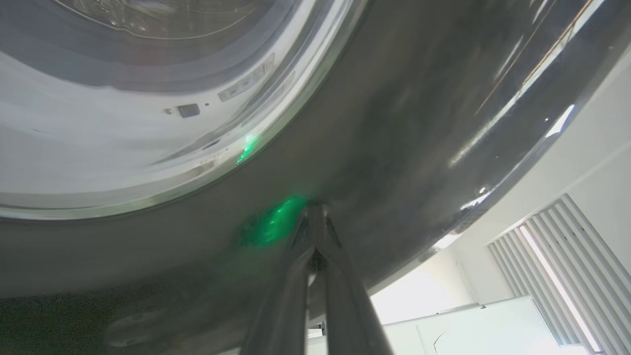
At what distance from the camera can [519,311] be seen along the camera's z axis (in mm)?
1473

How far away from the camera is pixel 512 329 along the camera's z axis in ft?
4.679

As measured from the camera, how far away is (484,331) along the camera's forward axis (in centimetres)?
140.9

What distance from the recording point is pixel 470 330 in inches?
55.04

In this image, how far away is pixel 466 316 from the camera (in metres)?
1.445

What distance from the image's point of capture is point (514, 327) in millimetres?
1431

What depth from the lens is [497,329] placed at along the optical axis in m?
1.422

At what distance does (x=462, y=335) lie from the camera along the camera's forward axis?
54.30 inches
